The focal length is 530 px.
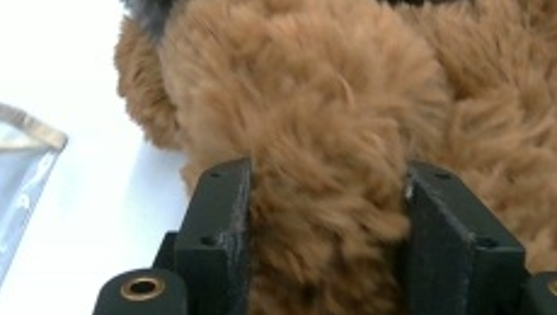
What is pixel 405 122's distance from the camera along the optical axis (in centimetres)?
10.3

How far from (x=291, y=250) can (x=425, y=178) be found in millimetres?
28

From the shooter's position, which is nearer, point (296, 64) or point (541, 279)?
point (541, 279)

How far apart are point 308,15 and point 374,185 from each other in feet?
0.167

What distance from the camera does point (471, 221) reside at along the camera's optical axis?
0.254ft

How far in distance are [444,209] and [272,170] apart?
3.3 cm

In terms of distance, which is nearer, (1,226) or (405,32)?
(405,32)

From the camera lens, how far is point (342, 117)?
101 mm

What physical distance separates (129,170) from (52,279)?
66 mm

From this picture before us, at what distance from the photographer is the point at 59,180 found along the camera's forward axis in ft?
0.941

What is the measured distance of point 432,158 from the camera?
0.110 m

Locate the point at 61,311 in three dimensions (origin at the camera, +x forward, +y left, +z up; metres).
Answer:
(0.242, 0.101, -0.071)

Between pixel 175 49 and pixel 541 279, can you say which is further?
pixel 175 49

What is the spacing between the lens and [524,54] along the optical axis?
0.132 m

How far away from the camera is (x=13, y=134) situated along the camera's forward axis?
0.310 metres

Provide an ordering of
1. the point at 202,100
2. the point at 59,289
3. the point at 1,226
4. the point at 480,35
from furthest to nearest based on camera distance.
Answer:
the point at 1,226 → the point at 59,289 → the point at 480,35 → the point at 202,100

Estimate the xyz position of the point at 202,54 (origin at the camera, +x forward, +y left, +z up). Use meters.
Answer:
(0.131, 0.019, 0.026)

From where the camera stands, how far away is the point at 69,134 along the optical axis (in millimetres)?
305

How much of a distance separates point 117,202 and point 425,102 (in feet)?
0.660

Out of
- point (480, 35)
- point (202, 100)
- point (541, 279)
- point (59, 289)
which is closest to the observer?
point (541, 279)

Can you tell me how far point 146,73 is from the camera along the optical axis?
215 mm

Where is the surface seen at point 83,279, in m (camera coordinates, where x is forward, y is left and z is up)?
(0.249, 0.093, -0.058)

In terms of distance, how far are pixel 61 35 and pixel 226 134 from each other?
298mm
